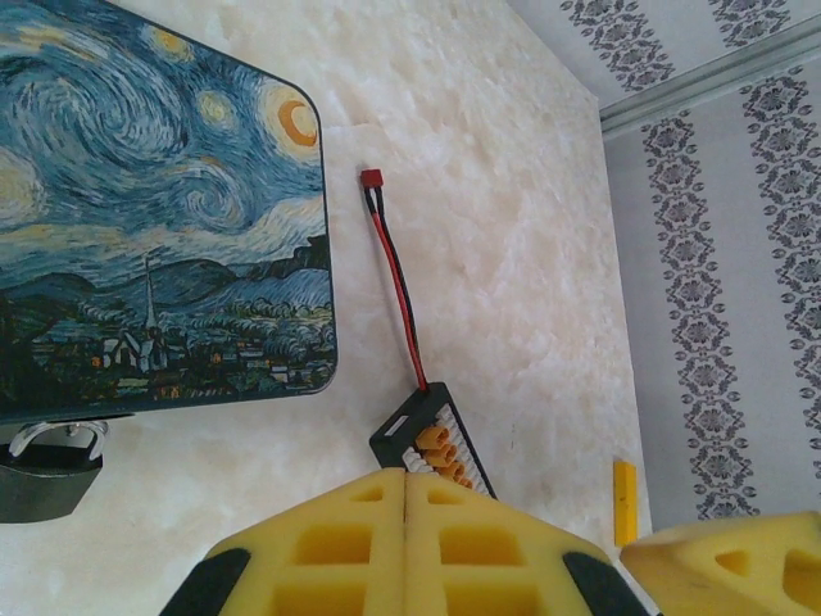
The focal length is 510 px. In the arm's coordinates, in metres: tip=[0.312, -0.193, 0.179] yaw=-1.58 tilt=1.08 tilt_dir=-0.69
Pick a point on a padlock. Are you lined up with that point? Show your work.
Padlock: at (46, 480)
Where the gripper would land if lowered straight down: (88, 478)
Gap right in the image ≈ -0.021 m
Gap up in the image ≈ 0.000 m
Image right, in the arm's axes = (cos(yaw), sin(yaw)) = (cos(-1.58), sin(-1.58)) = (-0.009, -1.000)
Image up, in the arm's axes = (-sin(yaw), cos(yaw)) = (1.000, -0.009)
Move = gap right × image right + gap up × image up = -0.021 × (-0.009, -1.000) + 0.000 × (1.000, -0.009) = (0.000, 0.021) m
Goal = tip + move = (0.312, -0.193) + (0.000, 0.021) = (0.312, -0.172) m
Length of the move = √(0.000² + 0.021²) = 0.021 m
Lined up (within 0.02 m)? 0.021 ≥ 0.02, so no
